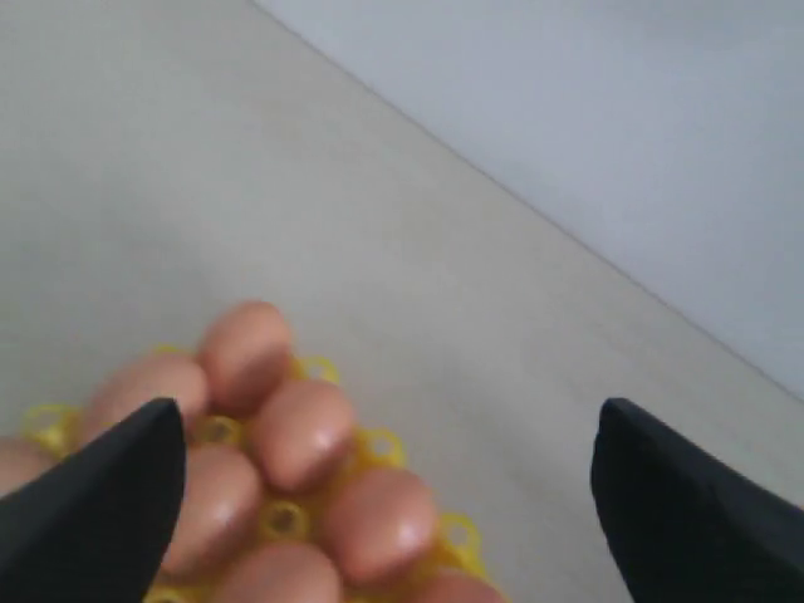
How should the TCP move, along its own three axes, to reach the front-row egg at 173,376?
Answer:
The fingertips will meet the front-row egg at 173,376 after a gripper-frame move of 8.7 centimetres left, 5.1 centimetres down and 11.4 centimetres forward.
